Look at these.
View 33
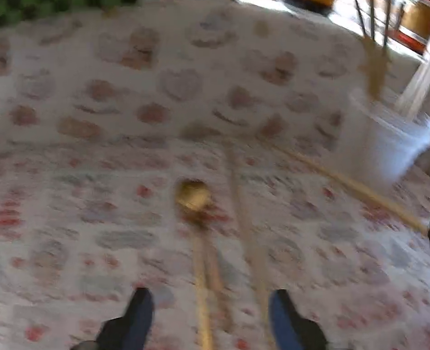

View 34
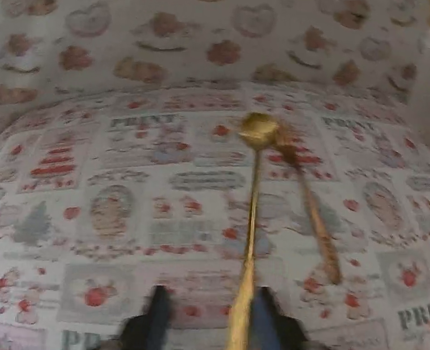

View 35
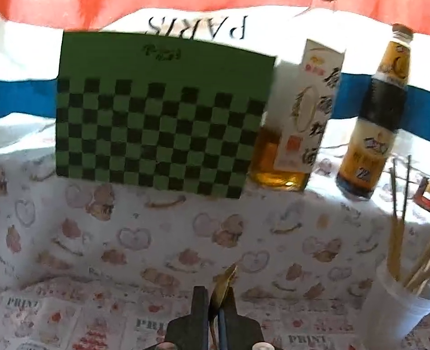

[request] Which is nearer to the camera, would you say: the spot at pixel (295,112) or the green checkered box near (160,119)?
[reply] the green checkered box near (160,119)
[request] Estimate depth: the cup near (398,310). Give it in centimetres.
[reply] 23.7cm
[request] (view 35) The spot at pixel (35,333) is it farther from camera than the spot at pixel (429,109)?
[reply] no
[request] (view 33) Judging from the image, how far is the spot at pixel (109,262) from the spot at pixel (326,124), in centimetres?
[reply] 28.0cm
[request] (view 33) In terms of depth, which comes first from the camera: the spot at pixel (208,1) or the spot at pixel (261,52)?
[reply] the spot at pixel (208,1)
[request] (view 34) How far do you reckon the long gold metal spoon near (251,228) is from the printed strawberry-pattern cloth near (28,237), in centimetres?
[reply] 13.6cm
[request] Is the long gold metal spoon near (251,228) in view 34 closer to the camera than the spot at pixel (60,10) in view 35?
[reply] yes
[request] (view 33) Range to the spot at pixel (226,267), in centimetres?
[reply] 18.5cm
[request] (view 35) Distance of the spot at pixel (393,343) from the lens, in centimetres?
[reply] 25.2cm
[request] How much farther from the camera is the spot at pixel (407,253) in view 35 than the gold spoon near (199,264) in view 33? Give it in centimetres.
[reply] 14.3cm
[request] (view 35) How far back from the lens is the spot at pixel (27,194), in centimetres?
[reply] 25.0cm
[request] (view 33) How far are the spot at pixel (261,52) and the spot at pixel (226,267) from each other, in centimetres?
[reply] 19.3cm
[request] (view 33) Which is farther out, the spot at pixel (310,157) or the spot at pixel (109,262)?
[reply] the spot at pixel (310,157)
